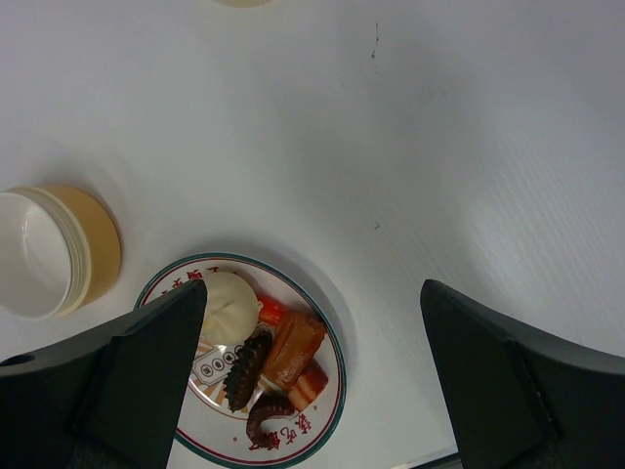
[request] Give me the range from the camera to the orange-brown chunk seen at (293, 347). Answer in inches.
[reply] 11.5
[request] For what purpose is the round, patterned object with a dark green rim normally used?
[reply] Serving or holding food
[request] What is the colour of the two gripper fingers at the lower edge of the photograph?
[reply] The gripper fingers are black.
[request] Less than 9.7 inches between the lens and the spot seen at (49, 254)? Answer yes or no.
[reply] No.
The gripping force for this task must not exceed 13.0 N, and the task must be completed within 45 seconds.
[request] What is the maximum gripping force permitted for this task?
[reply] 13.0 N
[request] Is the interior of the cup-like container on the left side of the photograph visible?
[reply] Yes, it is visible.
